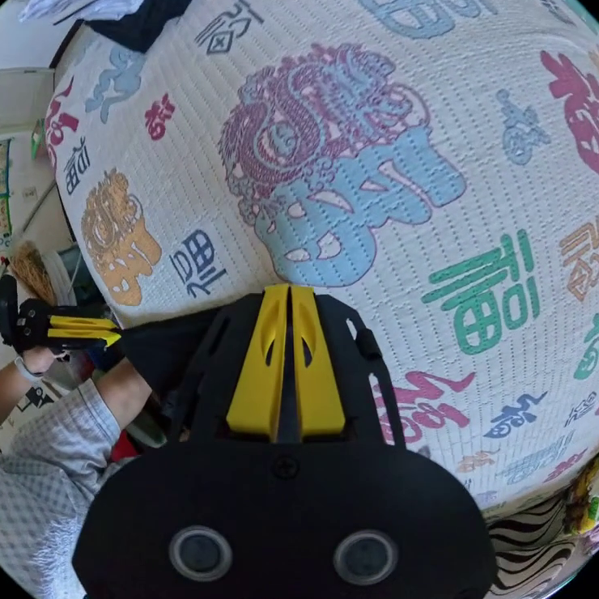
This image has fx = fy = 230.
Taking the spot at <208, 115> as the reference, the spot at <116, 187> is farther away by 56 mm.
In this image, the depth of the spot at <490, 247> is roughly 127 mm.
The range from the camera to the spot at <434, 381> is 176 mm.
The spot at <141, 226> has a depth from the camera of 208 mm.
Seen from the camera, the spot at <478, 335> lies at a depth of 150 mm.
